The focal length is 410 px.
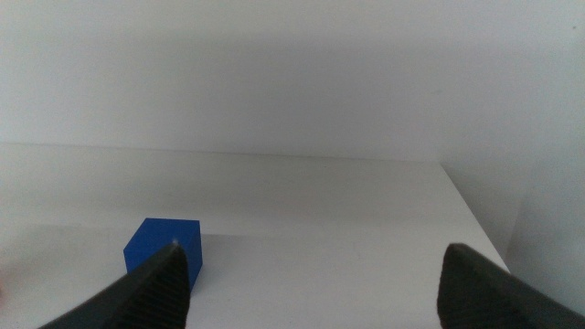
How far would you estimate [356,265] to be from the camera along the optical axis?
42.1cm

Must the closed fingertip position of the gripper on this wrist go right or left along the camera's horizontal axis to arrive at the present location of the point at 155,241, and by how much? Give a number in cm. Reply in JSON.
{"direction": "left", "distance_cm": 12.1}

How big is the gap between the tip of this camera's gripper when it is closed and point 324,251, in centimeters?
32.7

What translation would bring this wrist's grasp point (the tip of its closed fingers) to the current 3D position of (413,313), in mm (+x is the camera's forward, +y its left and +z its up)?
(244, -104, -97)

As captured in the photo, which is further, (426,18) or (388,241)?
(426,18)

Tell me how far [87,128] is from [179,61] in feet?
0.634

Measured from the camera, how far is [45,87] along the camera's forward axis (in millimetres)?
633

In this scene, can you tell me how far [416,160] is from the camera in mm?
656

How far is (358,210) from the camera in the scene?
521 millimetres

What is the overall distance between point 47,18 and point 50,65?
0.067m

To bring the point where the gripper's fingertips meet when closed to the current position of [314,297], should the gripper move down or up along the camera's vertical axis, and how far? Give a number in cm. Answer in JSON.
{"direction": "down", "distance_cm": 8.7}

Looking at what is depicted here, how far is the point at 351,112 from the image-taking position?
2.057ft

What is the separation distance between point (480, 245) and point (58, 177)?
54.6cm

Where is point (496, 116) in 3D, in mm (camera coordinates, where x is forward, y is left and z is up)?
(618, -313, 75)

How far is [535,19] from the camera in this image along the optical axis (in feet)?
1.829

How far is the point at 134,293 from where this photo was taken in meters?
0.086

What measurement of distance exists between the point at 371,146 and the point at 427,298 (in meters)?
0.309

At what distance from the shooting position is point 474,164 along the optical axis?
2.141 ft

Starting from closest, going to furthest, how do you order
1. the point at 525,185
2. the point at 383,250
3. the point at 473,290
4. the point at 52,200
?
the point at 473,290, the point at 383,250, the point at 52,200, the point at 525,185

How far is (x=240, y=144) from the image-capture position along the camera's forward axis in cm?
65.9

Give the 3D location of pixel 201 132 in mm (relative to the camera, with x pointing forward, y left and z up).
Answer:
(654, 134, 53)

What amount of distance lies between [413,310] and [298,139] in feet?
1.128

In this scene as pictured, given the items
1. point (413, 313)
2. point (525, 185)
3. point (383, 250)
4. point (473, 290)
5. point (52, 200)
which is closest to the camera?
point (473, 290)

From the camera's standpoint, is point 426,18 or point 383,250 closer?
point 383,250

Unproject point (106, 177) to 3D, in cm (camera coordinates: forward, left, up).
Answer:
(57.8, 25.1, -1.6)

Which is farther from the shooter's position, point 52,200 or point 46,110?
point 46,110

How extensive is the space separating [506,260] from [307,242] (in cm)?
43.5
